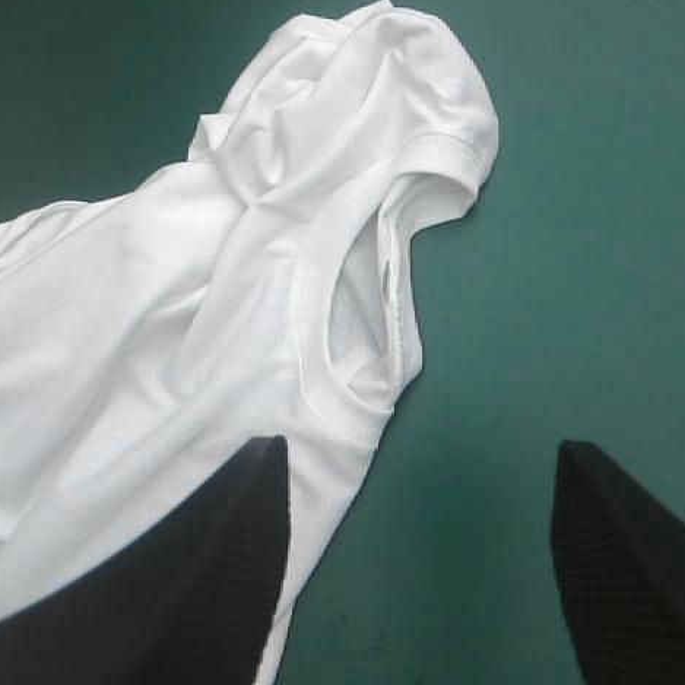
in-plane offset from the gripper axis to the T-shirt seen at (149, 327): left by 139 mm, down by 73 mm
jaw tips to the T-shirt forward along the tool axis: 243 mm
